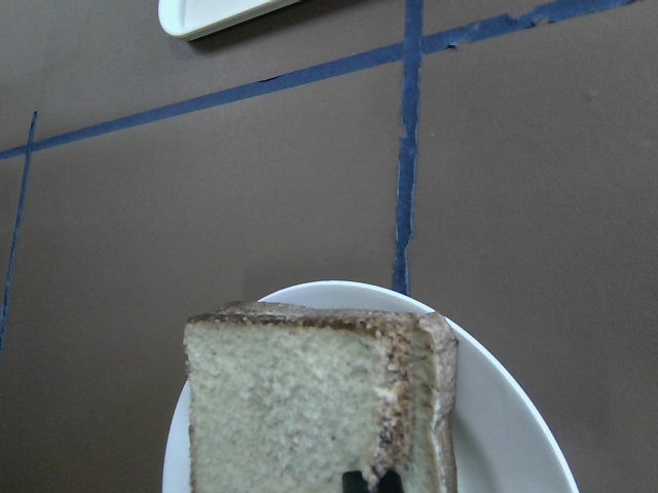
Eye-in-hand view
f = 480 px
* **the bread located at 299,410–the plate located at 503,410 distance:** 7cm
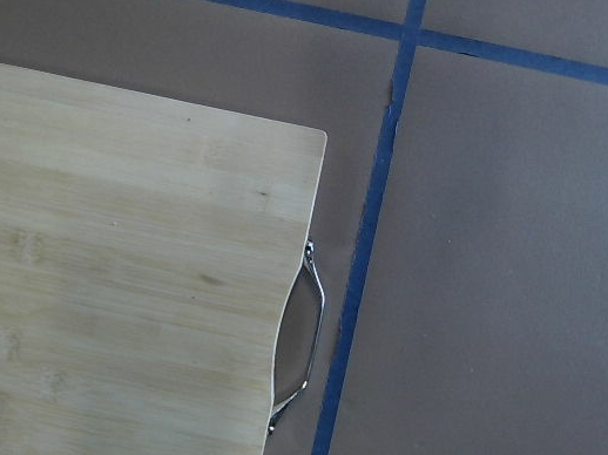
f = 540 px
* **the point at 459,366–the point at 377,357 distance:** 5cm
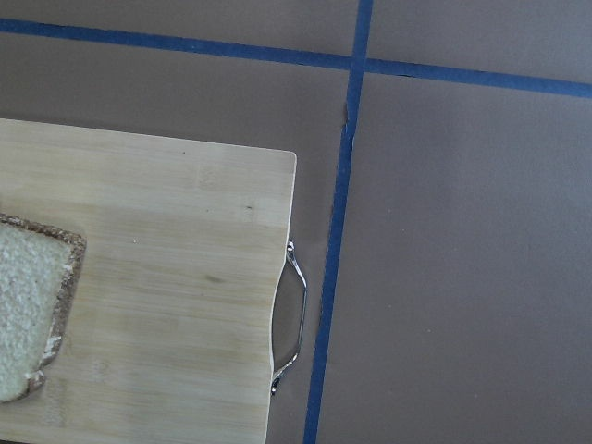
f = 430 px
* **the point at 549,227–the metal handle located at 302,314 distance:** 20cm
